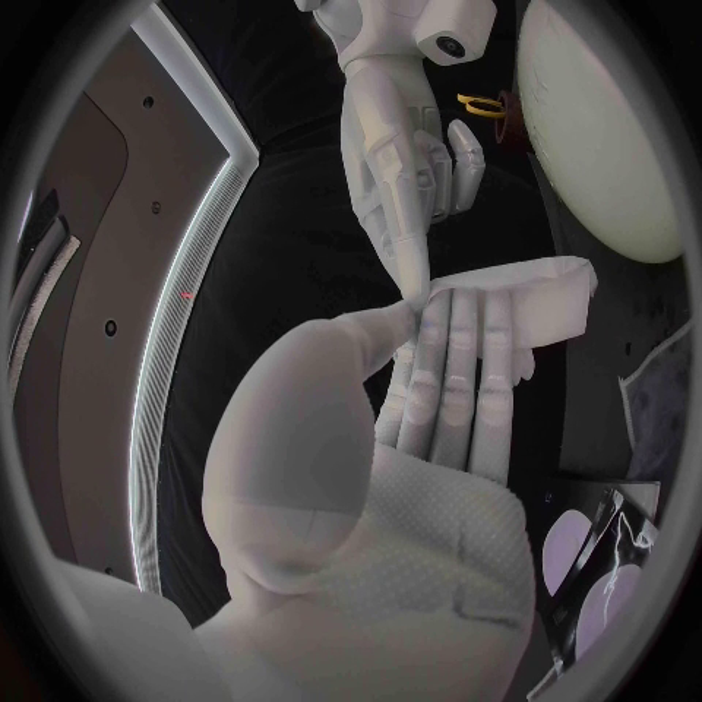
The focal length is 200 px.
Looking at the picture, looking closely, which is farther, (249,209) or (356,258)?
(249,209)

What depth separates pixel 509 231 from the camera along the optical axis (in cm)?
54.2

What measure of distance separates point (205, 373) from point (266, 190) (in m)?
0.935

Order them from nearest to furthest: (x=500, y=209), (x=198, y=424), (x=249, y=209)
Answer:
(x=500, y=209)
(x=198, y=424)
(x=249, y=209)

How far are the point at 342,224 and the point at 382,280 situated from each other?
0.289m

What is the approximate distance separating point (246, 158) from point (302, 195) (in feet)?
2.428

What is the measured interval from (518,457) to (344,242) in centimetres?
83.7

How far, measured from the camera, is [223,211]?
105.6 centimetres

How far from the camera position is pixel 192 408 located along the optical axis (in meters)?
0.828

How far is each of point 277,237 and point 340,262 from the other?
0.400 meters

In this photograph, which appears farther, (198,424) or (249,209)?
(249,209)

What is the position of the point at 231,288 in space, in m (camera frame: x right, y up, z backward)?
(-0.632, 0.262, -0.901)

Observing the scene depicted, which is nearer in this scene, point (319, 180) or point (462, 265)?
point (462, 265)

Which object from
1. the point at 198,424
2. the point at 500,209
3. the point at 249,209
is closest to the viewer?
the point at 500,209

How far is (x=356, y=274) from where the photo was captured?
2.255 feet

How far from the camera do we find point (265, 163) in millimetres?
1137

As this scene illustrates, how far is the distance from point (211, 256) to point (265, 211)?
45.7cm

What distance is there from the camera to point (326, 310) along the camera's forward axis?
2.272ft

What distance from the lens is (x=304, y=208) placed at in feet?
2.821

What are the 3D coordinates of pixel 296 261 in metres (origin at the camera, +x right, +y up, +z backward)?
(-0.245, 0.310, -0.794)

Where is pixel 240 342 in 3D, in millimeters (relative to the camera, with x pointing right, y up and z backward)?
(-500, 32, -797)

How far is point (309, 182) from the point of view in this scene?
0.902 meters

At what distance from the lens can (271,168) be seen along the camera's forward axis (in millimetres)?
1082
